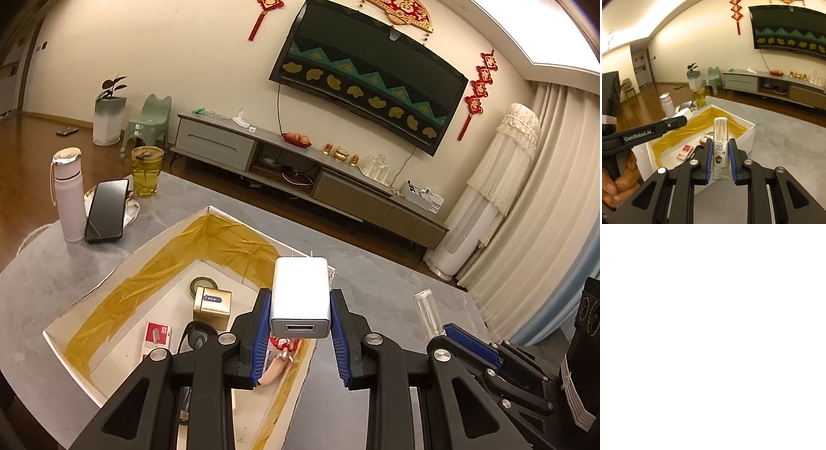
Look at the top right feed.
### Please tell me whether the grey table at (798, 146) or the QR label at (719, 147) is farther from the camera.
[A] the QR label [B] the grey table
[B]

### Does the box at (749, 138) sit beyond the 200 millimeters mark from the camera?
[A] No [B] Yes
[B]

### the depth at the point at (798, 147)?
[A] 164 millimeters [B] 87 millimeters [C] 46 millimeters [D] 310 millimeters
[D]

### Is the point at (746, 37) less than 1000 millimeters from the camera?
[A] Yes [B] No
[B]

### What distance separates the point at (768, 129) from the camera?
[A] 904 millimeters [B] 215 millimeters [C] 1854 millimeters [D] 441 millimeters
[D]

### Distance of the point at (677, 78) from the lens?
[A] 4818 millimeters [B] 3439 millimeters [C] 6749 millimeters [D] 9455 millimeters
[B]

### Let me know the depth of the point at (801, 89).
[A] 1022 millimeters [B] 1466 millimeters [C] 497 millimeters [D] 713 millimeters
[A]

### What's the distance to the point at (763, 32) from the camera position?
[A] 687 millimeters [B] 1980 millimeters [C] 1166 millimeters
[C]

